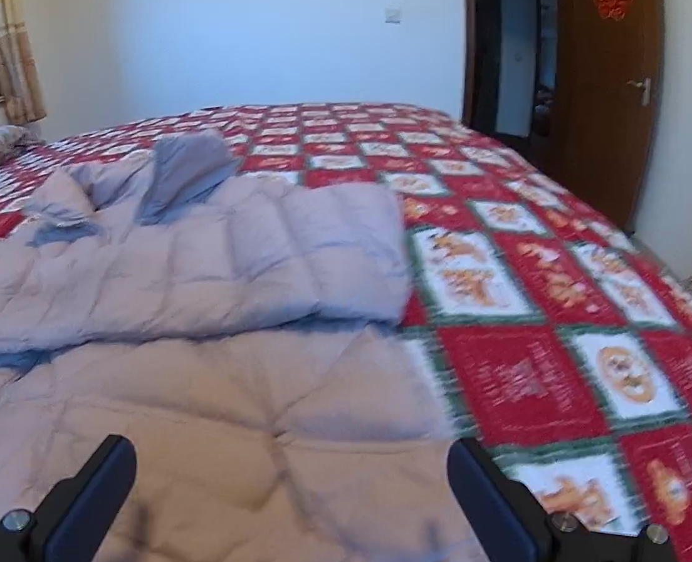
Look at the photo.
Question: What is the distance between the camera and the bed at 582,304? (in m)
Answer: approximately 0.294 m

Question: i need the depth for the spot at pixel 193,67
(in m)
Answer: approximately 1.797 m

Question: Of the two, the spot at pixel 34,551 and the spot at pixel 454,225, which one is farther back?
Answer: the spot at pixel 454,225

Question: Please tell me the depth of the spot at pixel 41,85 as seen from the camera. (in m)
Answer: approximately 1.423 m

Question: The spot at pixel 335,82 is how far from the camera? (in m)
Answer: approximately 1.987 m

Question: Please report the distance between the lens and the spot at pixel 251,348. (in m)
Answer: approximately 0.198 m

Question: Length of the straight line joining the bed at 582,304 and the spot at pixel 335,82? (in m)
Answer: approximately 2.059 m

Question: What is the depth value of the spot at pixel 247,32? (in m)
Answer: approximately 1.755 m

